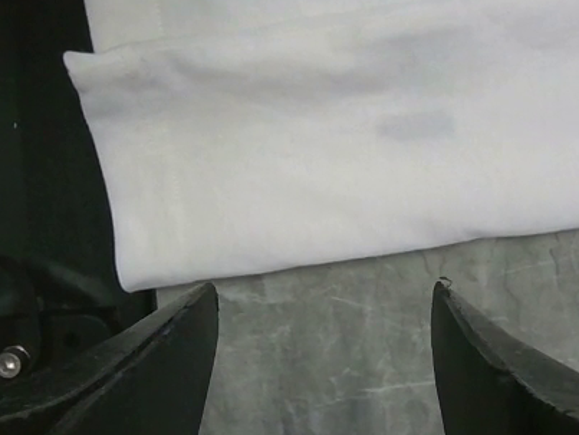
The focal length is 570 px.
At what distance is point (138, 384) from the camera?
9.4cm

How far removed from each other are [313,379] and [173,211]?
0.087 metres

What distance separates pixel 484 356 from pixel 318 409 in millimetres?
149

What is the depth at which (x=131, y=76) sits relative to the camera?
20.8 cm

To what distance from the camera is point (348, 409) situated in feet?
0.746

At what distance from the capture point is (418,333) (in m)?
0.222

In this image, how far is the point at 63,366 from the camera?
0.095 metres

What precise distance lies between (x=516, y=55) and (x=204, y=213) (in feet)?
0.432

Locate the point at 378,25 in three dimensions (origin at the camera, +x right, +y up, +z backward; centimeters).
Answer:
(3.3, 7.1, -20.6)

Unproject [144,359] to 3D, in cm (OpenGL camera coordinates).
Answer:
(-2.4, -2.4, -9.7)

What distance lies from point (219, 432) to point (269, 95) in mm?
136

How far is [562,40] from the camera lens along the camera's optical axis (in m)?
0.204

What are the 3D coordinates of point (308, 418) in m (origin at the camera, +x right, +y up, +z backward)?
(0.008, -0.082, -0.229)

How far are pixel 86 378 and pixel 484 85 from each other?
175 mm

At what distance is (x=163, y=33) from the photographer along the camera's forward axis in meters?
0.209

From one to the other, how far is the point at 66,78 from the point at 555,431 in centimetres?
20.3

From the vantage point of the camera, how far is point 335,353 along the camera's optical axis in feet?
0.736

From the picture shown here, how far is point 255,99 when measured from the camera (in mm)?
212

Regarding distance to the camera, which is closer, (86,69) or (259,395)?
(86,69)
